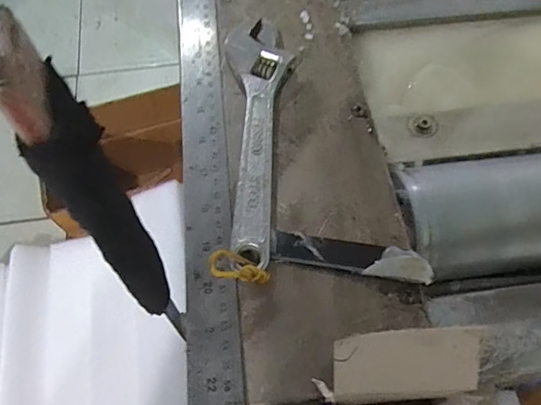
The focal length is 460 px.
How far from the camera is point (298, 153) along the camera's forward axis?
30.0 cm

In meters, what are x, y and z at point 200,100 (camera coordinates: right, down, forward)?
(-0.048, -0.070, 0.316)

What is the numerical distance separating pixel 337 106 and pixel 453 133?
88 mm

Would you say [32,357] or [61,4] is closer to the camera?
[32,357]

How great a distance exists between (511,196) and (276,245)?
0.15 meters

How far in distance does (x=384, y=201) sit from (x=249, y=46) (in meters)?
0.14

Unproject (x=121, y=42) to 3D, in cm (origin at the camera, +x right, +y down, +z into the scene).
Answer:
(-40.5, -43.5, 125.0)

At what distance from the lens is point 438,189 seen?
29.1 cm

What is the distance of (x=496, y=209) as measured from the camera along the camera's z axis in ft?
0.95

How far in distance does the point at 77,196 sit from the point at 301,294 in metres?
0.15

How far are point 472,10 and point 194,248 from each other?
0.34 meters

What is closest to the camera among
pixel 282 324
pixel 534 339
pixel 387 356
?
pixel 387 356

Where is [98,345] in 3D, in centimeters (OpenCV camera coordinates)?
(-23.2, 19.3, 62.1)

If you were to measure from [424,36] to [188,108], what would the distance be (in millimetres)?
229

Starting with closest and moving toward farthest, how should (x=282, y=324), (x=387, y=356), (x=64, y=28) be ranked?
(x=387, y=356) < (x=282, y=324) < (x=64, y=28)

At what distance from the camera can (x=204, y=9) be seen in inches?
14.14

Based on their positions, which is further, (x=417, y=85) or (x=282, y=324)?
(x=417, y=85)

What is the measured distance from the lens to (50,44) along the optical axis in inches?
44.76

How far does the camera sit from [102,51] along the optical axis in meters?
1.22

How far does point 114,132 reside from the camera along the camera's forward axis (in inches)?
33.04

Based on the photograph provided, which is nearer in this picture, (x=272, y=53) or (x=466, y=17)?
(x=272, y=53)

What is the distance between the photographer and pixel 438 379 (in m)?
0.22

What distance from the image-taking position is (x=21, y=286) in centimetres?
67.8
